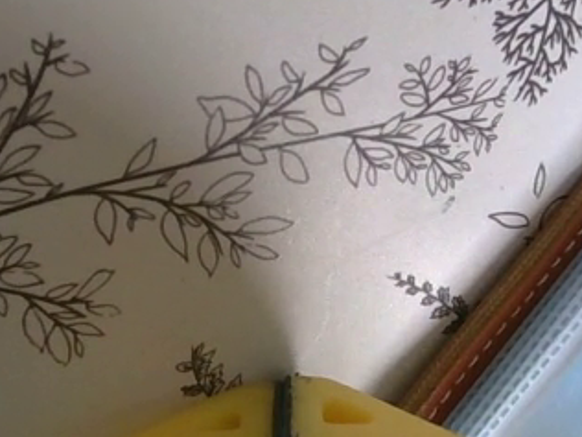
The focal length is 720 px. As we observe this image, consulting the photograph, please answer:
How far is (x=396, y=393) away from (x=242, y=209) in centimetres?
4.1

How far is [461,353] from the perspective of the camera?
0.10 m

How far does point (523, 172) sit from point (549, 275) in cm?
1.6

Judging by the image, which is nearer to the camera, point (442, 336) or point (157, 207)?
point (157, 207)

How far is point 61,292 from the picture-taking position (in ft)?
0.25

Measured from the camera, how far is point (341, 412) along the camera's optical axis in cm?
8.3

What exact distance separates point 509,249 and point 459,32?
3.5 cm

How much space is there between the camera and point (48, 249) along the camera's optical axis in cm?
7.3

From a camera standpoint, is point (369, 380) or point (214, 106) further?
point (369, 380)

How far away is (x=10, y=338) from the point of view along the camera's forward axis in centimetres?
7.6

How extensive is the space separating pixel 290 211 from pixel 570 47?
4.3 cm

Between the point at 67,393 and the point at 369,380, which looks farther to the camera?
the point at 369,380

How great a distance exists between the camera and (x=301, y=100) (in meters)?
0.08

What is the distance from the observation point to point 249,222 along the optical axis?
8.3 cm

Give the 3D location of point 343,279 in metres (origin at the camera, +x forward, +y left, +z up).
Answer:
(0.092, -0.007, -0.008)

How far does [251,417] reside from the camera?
8.1 centimetres

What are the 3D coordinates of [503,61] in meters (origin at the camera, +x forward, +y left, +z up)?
(0.089, -0.027, 0.020)

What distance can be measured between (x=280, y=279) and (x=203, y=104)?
2.5 centimetres

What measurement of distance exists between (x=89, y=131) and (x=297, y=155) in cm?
2.4

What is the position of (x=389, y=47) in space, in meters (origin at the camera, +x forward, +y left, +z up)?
(0.081, -0.011, 0.020)

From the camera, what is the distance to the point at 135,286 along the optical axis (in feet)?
0.26
